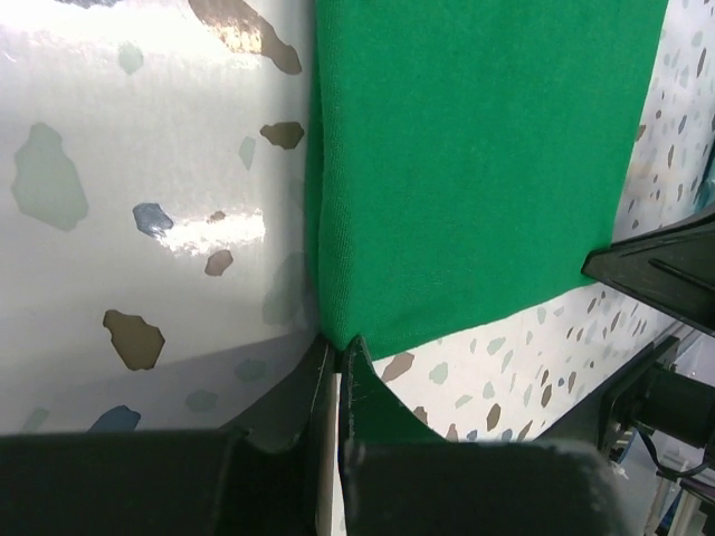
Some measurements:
Q1. Estimate the distance from the camera to point column 507, row 218.
A1. approximately 7.5 inches

Q2. How far does point column 445, row 276 lie from the point of view of this shot?
A2. approximately 6.8 inches

Q3. Hey, which is nearer the camera, point column 343, row 354 or point column 120, row 233?
A3. point column 120, row 233

Q4. Estimate the real-world distance between point column 507, row 218 and point column 102, row 340.
A4. approximately 6.2 inches

Q5. Is point column 392, row 195 farther from the camera than point column 102, row 340, or is it the other way around?
A5. point column 392, row 195

Q6. what is distance of point column 127, row 51 to the camera
A6. approximately 3.6 inches

